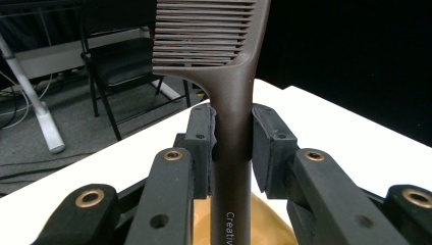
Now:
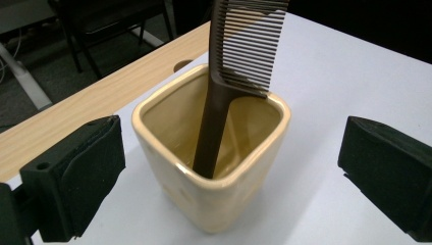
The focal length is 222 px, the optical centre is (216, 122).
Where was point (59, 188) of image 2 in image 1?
on the gripper
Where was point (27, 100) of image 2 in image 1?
[41, 140]
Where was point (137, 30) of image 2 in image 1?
[156, 81]
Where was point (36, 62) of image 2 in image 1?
[58, 104]
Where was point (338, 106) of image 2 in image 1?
hidden
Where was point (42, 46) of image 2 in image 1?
[67, 89]
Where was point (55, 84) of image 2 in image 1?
[71, 126]
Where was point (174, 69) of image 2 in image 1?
hidden
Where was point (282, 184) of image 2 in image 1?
out of view
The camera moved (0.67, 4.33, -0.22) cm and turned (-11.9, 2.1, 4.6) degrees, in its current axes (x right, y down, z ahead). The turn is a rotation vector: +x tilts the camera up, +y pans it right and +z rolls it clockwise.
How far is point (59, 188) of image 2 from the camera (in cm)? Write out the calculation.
Same point in image 1: it moves with the camera, so can't triangulate
Depth by eye ≈ 5.8 cm
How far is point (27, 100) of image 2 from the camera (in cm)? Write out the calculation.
Same point in image 1: (41, 140)
Lens distortion: small
With the camera's turn undone = (41, 140) rotated by (11.9, -2.1, -4.6) degrees = (28, 108)
Disparity in y = 108 - 100 = 8 px, too small to triangulate
Depth by eye ≈ 117.1 cm
